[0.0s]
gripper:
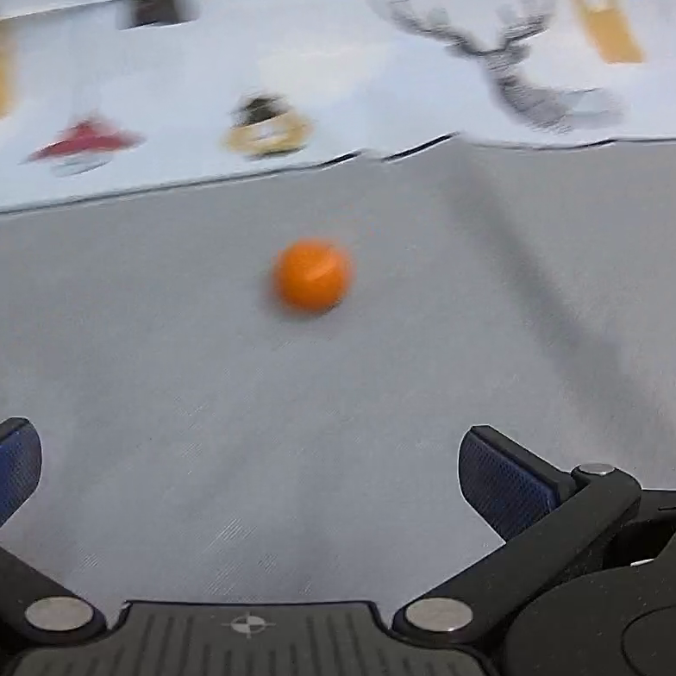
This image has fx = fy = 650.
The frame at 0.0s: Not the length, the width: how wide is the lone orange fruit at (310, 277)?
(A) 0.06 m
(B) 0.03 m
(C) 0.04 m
(C) 0.04 m
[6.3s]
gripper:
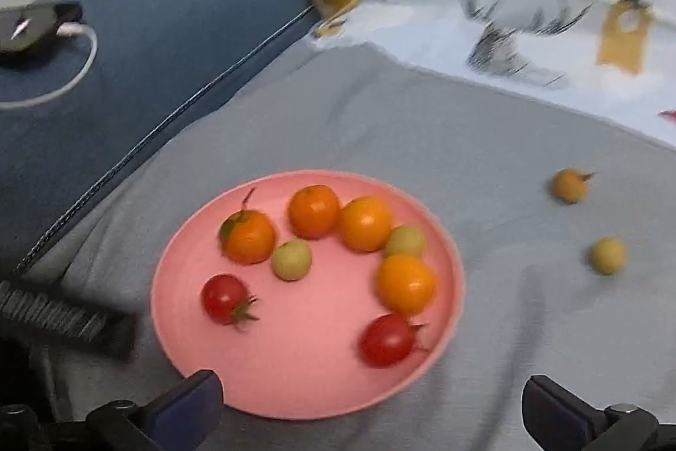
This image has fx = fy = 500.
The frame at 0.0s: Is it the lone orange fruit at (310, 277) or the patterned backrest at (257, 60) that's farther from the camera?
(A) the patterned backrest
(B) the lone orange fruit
(A) the patterned backrest
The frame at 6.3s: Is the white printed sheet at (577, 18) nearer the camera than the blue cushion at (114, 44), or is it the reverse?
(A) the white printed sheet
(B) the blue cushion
(B) the blue cushion
